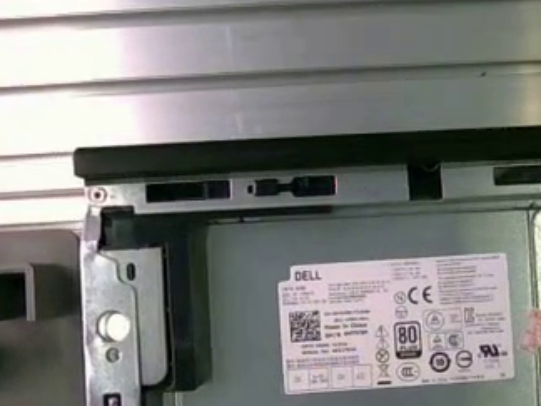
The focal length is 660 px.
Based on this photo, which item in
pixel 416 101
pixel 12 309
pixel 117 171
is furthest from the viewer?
pixel 416 101

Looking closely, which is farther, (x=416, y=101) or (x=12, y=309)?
(x=416, y=101)

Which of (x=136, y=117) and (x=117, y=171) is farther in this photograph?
(x=136, y=117)

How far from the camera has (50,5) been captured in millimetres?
396

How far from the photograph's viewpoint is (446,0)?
0.388 meters

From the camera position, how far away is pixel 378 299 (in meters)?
0.217

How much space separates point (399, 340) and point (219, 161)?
8.3 cm

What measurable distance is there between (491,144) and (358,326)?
7.3cm

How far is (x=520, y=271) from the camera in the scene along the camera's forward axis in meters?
0.215

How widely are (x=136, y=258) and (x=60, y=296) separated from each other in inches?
6.98

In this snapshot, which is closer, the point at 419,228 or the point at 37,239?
the point at 419,228

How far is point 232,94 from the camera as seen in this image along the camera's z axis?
0.387 m

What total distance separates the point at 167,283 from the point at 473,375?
0.344 ft

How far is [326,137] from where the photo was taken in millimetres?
211

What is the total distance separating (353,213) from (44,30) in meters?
0.257

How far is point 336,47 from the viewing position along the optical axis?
1.272ft

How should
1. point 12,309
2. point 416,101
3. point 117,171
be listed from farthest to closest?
point 416,101 → point 12,309 → point 117,171

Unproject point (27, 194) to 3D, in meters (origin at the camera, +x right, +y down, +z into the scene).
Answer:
(-0.138, -0.004, 0.386)

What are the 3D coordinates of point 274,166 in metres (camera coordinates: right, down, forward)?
(0.002, -0.011, 0.211)

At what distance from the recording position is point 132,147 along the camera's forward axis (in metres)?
0.211

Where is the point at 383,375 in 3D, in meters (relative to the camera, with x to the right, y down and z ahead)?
(0.037, 0.057, 0.214)

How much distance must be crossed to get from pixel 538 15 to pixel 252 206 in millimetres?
262

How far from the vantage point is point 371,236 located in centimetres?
21.8
